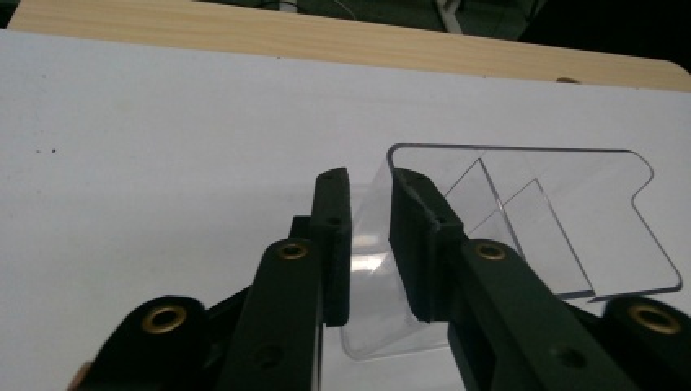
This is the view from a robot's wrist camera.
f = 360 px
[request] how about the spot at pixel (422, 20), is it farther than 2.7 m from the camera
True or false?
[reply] false
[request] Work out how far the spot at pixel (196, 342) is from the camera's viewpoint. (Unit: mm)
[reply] 59 mm
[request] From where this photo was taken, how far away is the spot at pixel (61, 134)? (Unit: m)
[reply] 0.215 m
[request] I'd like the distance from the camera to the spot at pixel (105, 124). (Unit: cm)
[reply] 22.5 cm
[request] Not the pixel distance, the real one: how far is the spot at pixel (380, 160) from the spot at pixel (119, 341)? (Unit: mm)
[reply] 222 mm
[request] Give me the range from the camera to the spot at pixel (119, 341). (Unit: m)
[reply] 0.056 m
